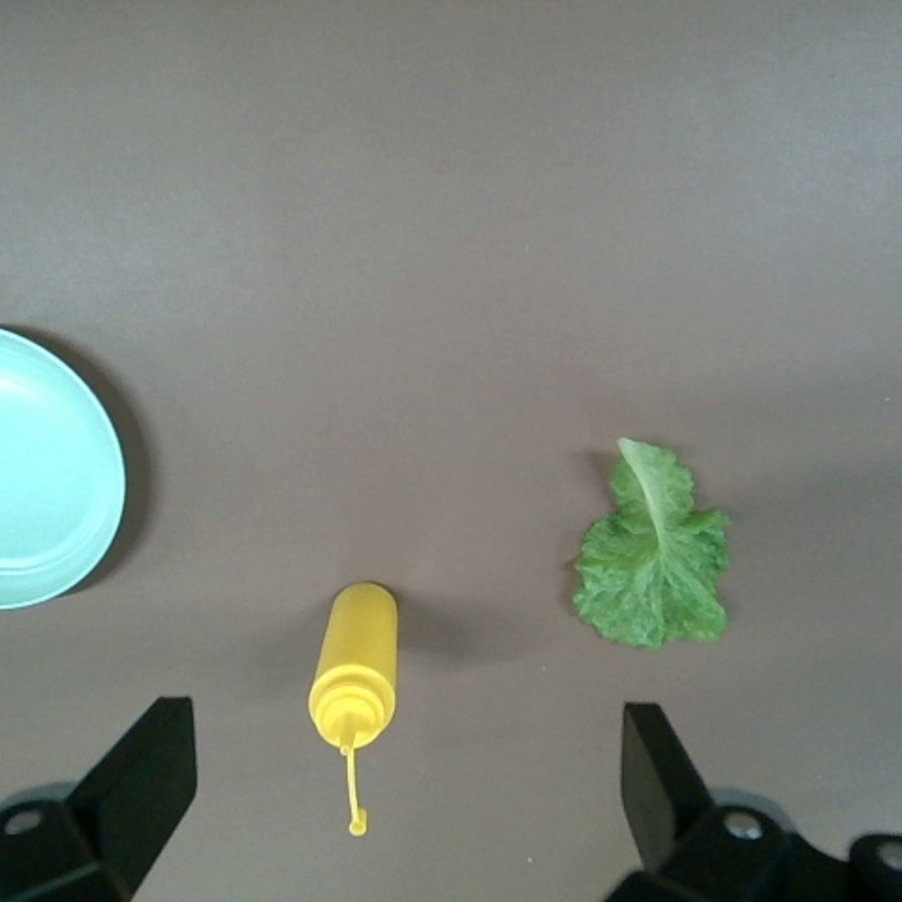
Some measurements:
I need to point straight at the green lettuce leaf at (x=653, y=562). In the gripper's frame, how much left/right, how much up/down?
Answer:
In the end effector's frame, pointing the fingers straight at the green lettuce leaf at (x=653, y=562) calls for a shift of 14.7 centimeters to the right and 5.6 centimeters down.
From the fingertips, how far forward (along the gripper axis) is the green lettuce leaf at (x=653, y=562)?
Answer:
Projected onto the approach axis, the distance from the fingertips to the green lettuce leaf at (x=653, y=562) comes to 33.9 centimeters.
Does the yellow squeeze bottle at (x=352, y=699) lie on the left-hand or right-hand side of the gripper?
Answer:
To reach the yellow squeeze bottle at (x=352, y=699), the hand has to go left.
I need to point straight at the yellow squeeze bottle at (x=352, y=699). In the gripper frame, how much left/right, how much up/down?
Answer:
In the gripper's frame, pointing the fingers straight at the yellow squeeze bottle at (x=352, y=699) calls for a shift of 4.7 centimeters to the left and 9.8 centimeters down.
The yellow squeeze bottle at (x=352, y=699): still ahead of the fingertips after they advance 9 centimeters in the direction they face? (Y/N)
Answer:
Y.
